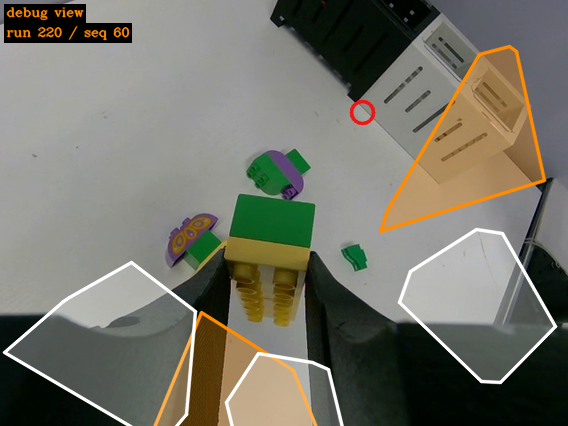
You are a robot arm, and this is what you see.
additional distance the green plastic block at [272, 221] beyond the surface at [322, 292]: 39 mm
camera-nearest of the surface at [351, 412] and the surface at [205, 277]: the surface at [351, 412]
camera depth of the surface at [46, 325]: 37 mm
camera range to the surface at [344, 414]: 65 mm
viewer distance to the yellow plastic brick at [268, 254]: 129 mm
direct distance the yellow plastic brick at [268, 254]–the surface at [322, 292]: 37 mm
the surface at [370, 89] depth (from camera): 519 mm
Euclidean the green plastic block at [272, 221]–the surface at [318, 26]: 460 mm
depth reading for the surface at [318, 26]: 499 mm
